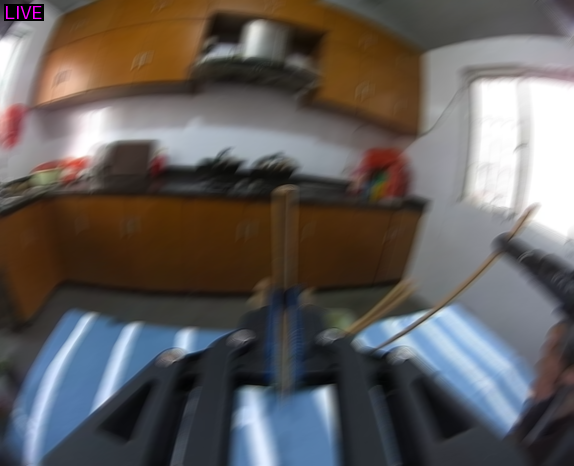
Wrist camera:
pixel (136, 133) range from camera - 1.47m
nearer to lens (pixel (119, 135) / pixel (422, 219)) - pixel (119, 135)
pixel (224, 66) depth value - 1.17m
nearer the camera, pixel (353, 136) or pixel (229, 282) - pixel (229, 282)
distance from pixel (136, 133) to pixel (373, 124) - 2.08m
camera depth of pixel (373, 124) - 1.85m
